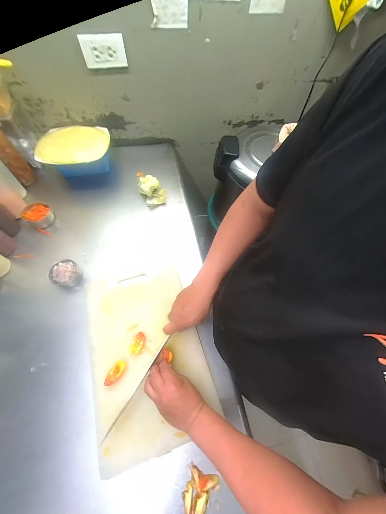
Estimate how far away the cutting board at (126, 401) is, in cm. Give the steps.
Edges: (128, 277), (159, 457)
True size ≈ 43.6 cm
Size in the image = √((159 - 128)² + (457 - 277)²) = 183 px
Focal length ≈ 200 px
Depth = focal length × true size / size in the image = 200 × 43.6 / 183 = 47.7 cm
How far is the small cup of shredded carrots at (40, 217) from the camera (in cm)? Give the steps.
Edges: (21, 216), (55, 216)
True size ≈ 10.8 cm
Size in the image = 55 - 21 = 34 px
Depth = focal length × true size / size in the image = 200 × 10.8 / 34 = 63.5 cm
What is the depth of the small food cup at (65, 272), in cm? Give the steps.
Edges: (48, 274), (82, 274)
True size ≈ 9.3 cm
Size in the image = 82 - 48 = 34 px
Depth = focal length × true size / size in the image = 200 × 9.3 / 34 = 54.7 cm
